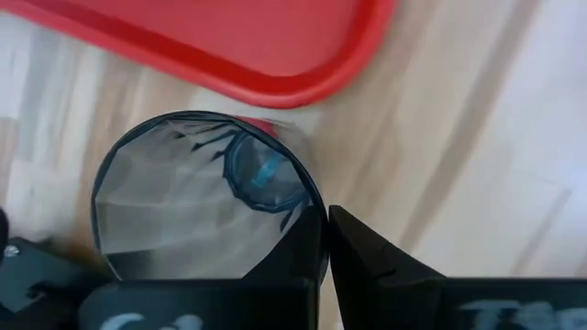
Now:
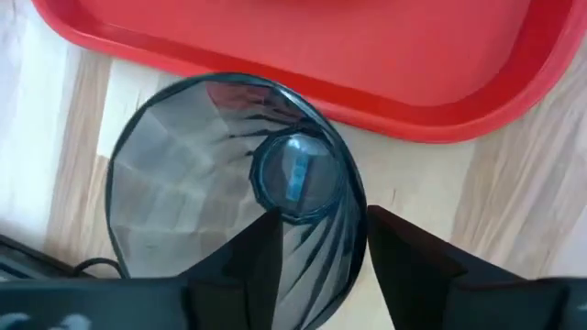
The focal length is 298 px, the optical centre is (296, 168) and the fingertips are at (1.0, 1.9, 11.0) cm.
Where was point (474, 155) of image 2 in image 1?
[321, 115]
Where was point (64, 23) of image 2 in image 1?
out of view
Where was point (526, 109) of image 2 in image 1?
[357, 75]
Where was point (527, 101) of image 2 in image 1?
[357, 69]
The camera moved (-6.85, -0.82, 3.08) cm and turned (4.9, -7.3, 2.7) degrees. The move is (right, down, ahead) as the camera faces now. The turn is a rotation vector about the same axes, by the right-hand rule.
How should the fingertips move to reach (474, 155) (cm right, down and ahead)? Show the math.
Same point in image 1: (321, 115)
Lens distortion: small
With the camera's turn undone = (321, 115) rotated by (-4.9, 7.3, -2.7) degrees = (357, 138)
Parallax in x = 357 - 474 = -117 px
Pixels from centre = 357 - 296 = 61 px
Depth = (focal length * move right - pixels from centre * move ahead) / parallax = (298 * (-6.85) - 61 * 3.08) / (-117) = (-2041.3 - 187.88) / (-117) = -2229.18 / (-117) = 19.1 cm
Right of the camera = (x - centre x) * depth / focal length = (474 - 296) * 19.1 / 298 = 11.4 cm
Down from the camera = (y - centre y) * depth / focal length = (155 - 168) * 19.1 / 298 = -0.8 cm
Offset = (right, down, depth) - fingertips = (11.4, -0.8, 19.1) - (1.0, 1.9, 11.0) = (10.4, -2.7, 8.1) cm
Between the fingers? no
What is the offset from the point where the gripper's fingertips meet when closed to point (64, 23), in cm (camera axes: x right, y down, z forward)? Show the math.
Same point in image 1: out of view, so can't triangulate
Depth by eye ~ 21.3 cm
Right of the camera ~ -16.8 cm
Down from the camera ~ -10.5 cm
Offset = (right, down, depth) - fingertips = (-16.8, -10.5, 21.3) - (1.0, 1.9, 11.0) = (-17.8, -12.4, 10.3) cm
Between the fingers? no
